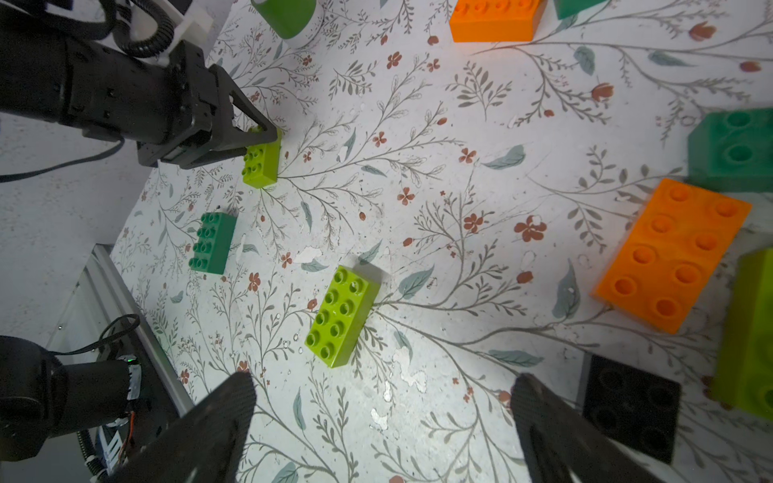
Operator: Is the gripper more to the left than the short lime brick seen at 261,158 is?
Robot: No.
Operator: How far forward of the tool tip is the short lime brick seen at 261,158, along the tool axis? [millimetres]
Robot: Roughly 230 mm.
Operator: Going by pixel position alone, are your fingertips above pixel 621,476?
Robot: Yes.
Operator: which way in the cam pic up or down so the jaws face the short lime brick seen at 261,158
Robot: Up.
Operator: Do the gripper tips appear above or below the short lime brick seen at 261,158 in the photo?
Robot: Below.
